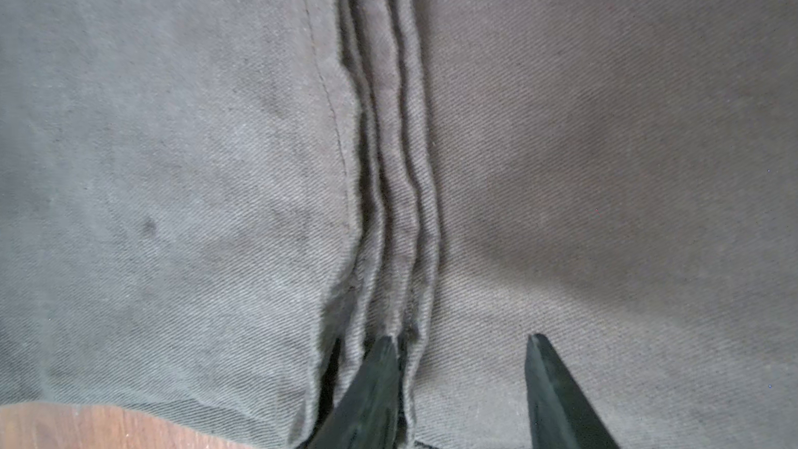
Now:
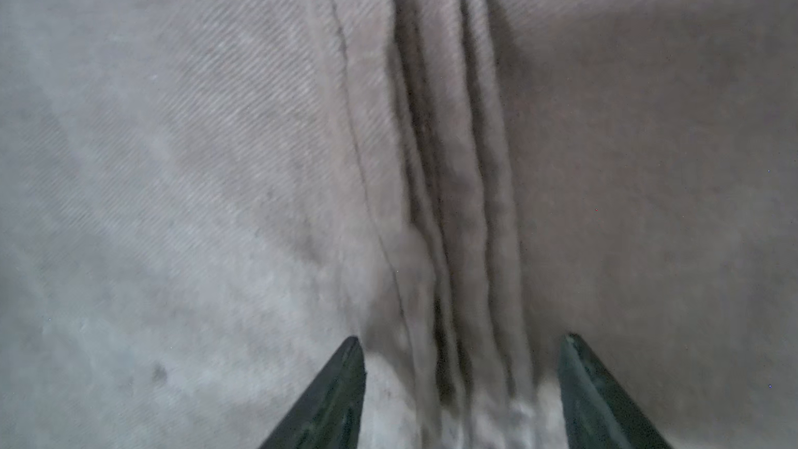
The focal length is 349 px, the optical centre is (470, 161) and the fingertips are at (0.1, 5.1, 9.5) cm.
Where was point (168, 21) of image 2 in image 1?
out of view
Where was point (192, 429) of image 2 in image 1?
[173, 269]
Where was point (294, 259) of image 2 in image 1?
[262, 111]
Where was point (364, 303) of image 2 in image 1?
[314, 149]
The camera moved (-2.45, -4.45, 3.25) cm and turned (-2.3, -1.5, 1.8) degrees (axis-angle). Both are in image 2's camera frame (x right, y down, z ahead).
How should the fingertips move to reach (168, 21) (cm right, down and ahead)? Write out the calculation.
In image 1: out of view, so can't triangulate
Depth by eye: about 9.3 cm
Right of the camera: about -8.1 cm
Down from the camera: about -3.5 cm
Offset = (right, down, depth) - fingertips = (-8.1, -3.5, 9.3) - (0.1, 5.1, 9.5) = (-8.2, -8.6, -0.2) cm
Would the fingertips close on that exact spot? no
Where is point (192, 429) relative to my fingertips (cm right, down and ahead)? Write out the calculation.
In image 1: (173, 269)
Lens distortion: small
With the camera's turn undone = (173, 269) rotated by (2.3, 1.5, -1.8) degrees = (195, 261)
Shift in y = 261 - 429 = -168 px
Pixels from centre = 261 - 161 = 100 px
Depth = (focal length * move down - pixels from centre * move ahead) / shift = (349 * (-4.45) - 100 * 3.25) / (-168) = (-1553.05 - 325) / (-168) = -1878.05 / (-168) = 11.2 cm
Right of the camera: about -8.9 cm
Down from the camera: about 8.1 cm
Offset = (right, down, depth) - fingertips = (-8.9, 8.1, 11.2) - (0.1, 5.1, 9.5) = (-9.0, 3.0, 1.7) cm
Would the fingertips close on that exact spot? no
